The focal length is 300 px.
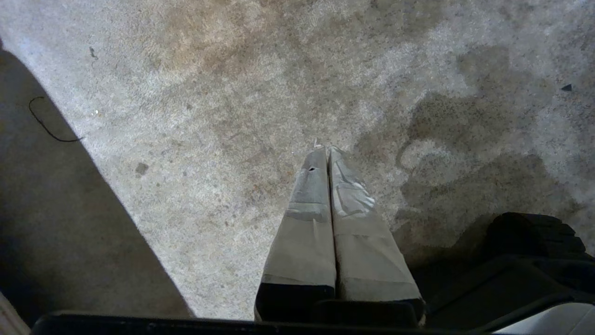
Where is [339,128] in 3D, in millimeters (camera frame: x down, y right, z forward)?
(-68, 67, 470)

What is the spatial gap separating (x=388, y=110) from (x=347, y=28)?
0.134 metres

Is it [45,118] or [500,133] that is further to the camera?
[45,118]

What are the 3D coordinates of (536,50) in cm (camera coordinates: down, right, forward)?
(-17.3, 34.4, 42.8)

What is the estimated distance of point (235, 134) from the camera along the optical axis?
18.91 inches

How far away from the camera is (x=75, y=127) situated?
493mm

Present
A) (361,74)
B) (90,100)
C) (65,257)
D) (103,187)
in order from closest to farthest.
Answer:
(361,74) → (90,100) → (103,187) → (65,257)

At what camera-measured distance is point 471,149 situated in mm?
469

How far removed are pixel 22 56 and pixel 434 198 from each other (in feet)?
2.269

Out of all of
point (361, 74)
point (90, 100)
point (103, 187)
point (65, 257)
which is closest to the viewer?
point (361, 74)

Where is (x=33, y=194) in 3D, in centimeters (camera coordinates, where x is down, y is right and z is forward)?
(4.0, -46.4, 52.8)

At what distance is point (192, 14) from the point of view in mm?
439

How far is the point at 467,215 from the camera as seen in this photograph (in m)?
0.497

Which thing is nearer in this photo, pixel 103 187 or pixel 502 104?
pixel 502 104

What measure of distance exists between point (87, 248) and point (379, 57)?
60.2cm

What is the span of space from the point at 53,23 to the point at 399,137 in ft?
1.823

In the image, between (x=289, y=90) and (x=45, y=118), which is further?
(x=45, y=118)

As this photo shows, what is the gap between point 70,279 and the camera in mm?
568

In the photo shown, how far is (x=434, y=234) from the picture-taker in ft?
1.668

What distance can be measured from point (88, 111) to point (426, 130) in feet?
1.776

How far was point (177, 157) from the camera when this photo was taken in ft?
1.629

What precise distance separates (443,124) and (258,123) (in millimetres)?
286

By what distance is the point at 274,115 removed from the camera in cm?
46.9
